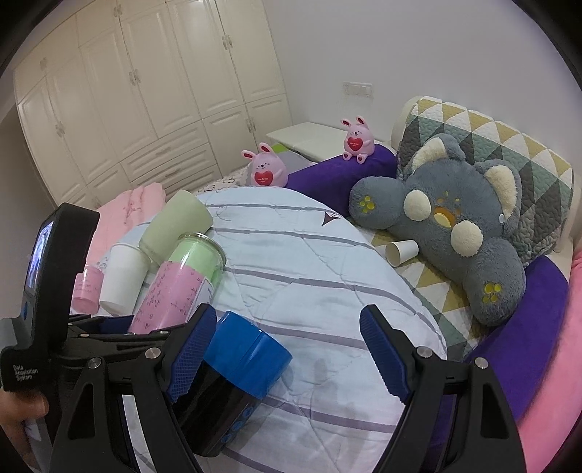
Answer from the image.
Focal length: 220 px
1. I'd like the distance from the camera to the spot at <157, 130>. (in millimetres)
1417 millimetres
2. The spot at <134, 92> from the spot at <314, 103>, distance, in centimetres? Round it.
144 centimetres
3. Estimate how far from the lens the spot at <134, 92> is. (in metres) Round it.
1.12 metres
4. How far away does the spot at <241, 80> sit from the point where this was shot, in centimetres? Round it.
147 centimetres
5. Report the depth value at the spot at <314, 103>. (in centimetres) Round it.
141 centimetres
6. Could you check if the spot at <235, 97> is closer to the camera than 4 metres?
Yes
